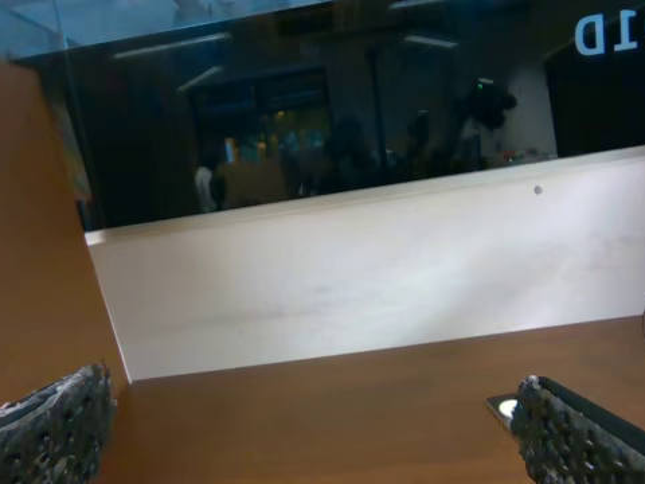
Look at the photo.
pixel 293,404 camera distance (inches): 34
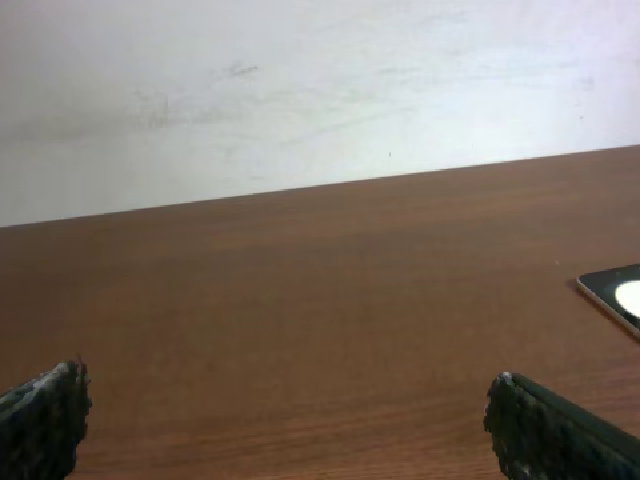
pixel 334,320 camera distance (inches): 15
